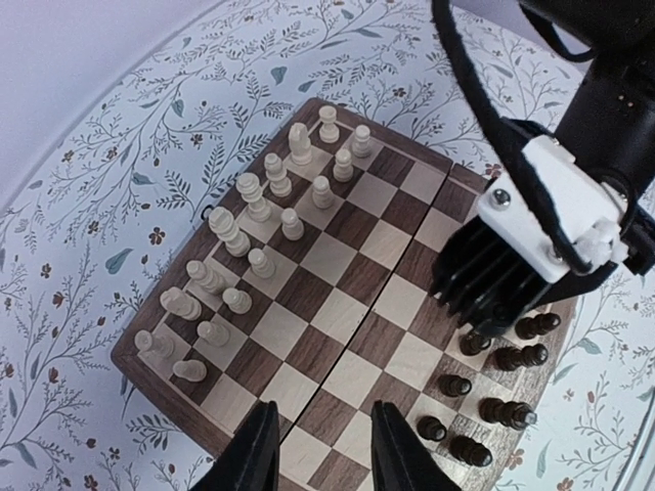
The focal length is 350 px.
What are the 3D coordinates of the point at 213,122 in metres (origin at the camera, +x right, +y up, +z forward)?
(-0.114, 0.122, 0.333)

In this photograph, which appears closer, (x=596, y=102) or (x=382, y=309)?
(x=596, y=102)

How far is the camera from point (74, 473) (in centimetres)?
20.6

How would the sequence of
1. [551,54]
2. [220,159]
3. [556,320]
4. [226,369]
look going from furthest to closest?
1. [551,54]
2. [220,159]
3. [226,369]
4. [556,320]

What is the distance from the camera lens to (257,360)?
221 millimetres

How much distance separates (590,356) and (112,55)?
64.5 cm

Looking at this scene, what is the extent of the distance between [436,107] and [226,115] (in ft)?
0.708

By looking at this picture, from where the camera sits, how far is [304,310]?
0.762 ft

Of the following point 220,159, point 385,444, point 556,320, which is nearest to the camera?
point 385,444

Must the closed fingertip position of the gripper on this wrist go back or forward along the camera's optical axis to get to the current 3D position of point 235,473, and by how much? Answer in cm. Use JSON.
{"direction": "back", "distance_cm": 3.4}

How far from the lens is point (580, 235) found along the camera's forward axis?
10.0cm

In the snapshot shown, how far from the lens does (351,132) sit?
0.287m

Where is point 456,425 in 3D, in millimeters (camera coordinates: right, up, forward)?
(87, -122, 198)

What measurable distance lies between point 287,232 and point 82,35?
0.387 metres

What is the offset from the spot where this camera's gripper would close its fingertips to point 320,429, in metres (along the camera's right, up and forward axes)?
(-0.003, -0.069, 0.108)

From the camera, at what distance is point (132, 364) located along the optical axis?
22.2 centimetres

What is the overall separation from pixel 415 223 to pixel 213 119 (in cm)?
23.0

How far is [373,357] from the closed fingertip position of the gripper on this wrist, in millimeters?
130

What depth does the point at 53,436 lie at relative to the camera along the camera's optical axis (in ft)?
0.717

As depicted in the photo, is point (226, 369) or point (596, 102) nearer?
point (596, 102)

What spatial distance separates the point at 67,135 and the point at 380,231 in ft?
1.326

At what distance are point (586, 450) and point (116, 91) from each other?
636 millimetres

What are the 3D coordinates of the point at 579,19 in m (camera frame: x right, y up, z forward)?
(0.090, 0.078, 0.083)

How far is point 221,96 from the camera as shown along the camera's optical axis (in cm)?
34.7

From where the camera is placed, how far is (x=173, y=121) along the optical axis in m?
0.339

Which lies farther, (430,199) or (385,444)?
(430,199)

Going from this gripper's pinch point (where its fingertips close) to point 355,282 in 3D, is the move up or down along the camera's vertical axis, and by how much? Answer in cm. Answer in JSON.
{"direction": "up", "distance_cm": 2.3}
